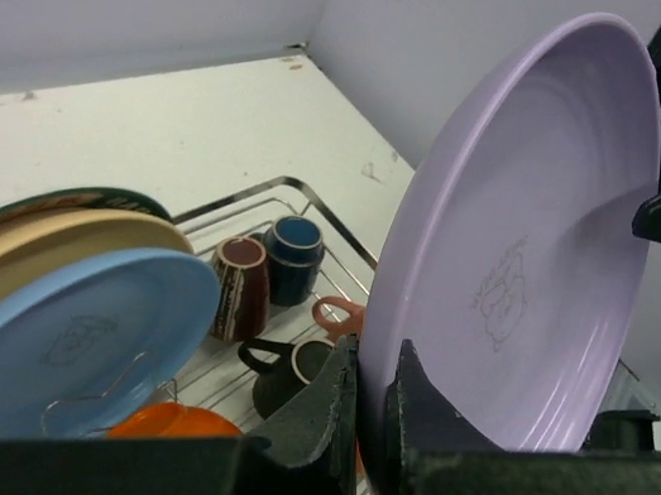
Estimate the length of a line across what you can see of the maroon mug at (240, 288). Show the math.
Physical size ~ 9.9 cm
Edges: (239, 341), (241, 237)
Size in the image = sqrt((241 - 239)**2 + (341 - 237)**2) = 104 px
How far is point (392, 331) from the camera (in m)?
0.111
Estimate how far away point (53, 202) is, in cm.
27.1
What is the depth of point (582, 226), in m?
0.218
